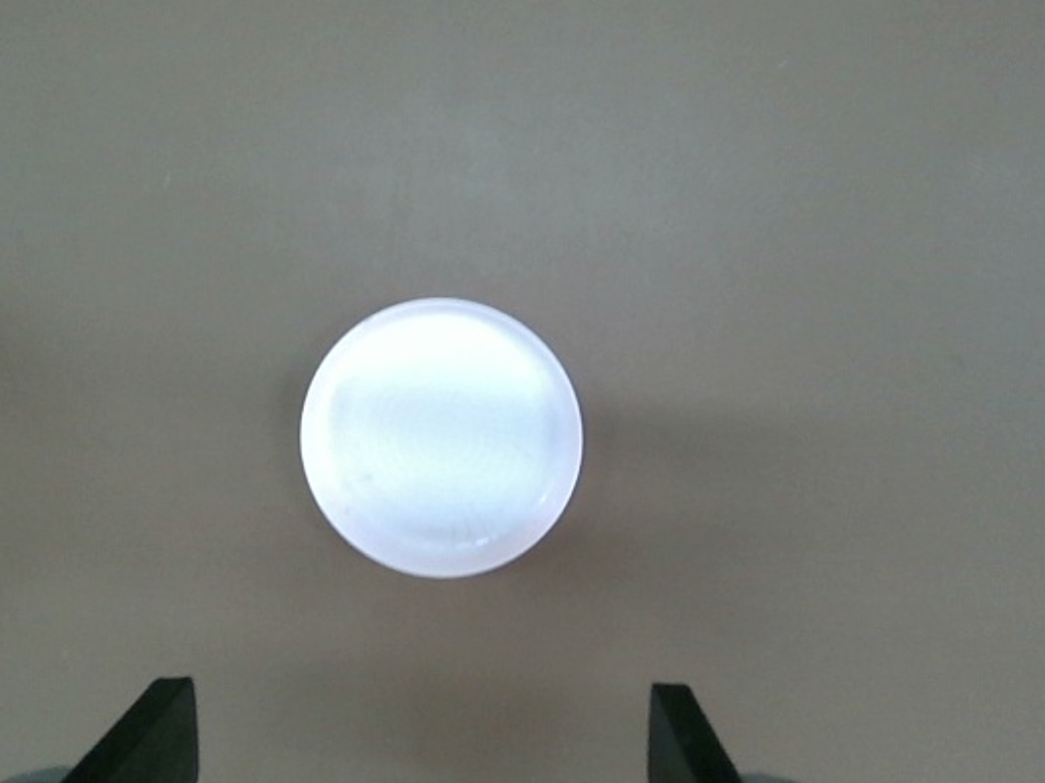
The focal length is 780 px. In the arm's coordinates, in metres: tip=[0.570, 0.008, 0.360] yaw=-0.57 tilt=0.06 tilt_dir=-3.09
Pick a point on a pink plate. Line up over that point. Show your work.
Pink plate: pixel (442, 438)
Spot straight below the gripper: (484, 429)
Error right in the image: about -0.028 m
Error up in the image: about -0.006 m
Image right, in the arm's axes = (cos(yaw), sin(yaw)) = (cos(-0.57), sin(-0.57)) = (0.842, -0.540)
Image up, in the arm's axes = (-sin(yaw), cos(yaw)) = (0.540, 0.842)
Move = error right * image right + error up * image up = -0.028 * (0.842, -0.540) + (-0.006) * (0.540, 0.842) = (-0.027, 0.010) m
Goal = tip + move = (0.570, 0.008) + (-0.027, 0.010) = (0.543, 0.018) m
Length of the move = sqrt((-0.027)^2 + 0.010^2) = 0.029 m
Lined up to begin with (within 0.02 m)? 0.029 >= 0.02, so no
